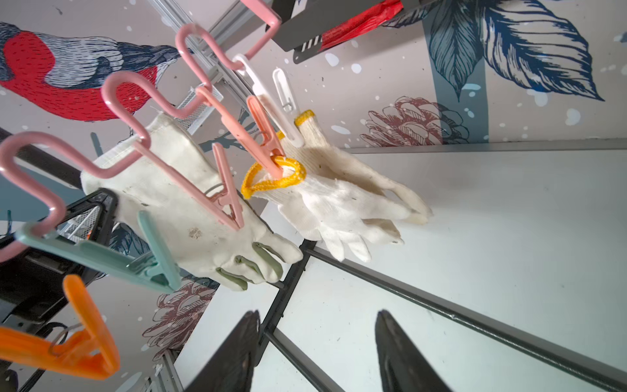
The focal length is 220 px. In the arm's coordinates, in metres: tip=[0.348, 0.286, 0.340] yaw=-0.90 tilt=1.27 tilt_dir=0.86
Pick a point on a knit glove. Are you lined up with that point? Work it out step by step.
Knit glove: at (220, 253)
Spot straight below the gripper: (438, 385)
Offset right in the image ≈ -0.165 m
Offset up in the image ≈ 0.101 m
Image right, in the arm's axes = (cos(yaw), sin(yaw)) = (cos(-0.90), sin(-0.90)) = (0.622, -0.783)
Image up, in the arm's axes = (-sin(yaw), cos(yaw)) = (0.783, 0.622)
Move = offset right × image right + offset up × image up = -0.165 × (0.622, -0.783) + 0.101 × (0.783, 0.622) = (-0.024, 0.192) m
Target = tip + move = (0.348, 0.286) + (-0.024, 0.192) = (0.324, 0.478) m
Distance to move = √((-0.024)² + 0.192²) = 0.193 m
Lined up (within 0.02 m)? 0.193 ≥ 0.02, so no
